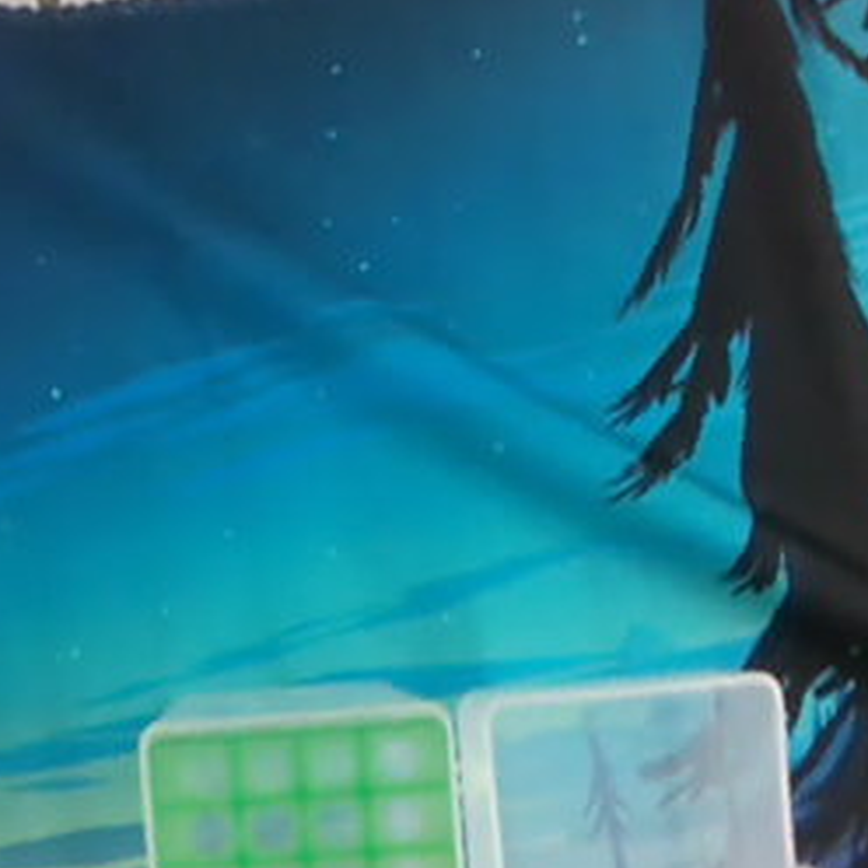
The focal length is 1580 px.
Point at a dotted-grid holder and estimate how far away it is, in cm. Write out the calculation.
Position in the image: (299, 803)
Edge pixels: (150, 845), (458, 834)
Size in pixels = √((458 - 150)² + (845 - 834)²) = 308 px
Real size ≈ 8.5 cm
Depth = focal length × real size / size in pixels = 1580 × 8.5 / 308 = 43.6 cm
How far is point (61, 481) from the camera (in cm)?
57.0
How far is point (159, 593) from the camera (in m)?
0.570
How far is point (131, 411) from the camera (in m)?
0.569
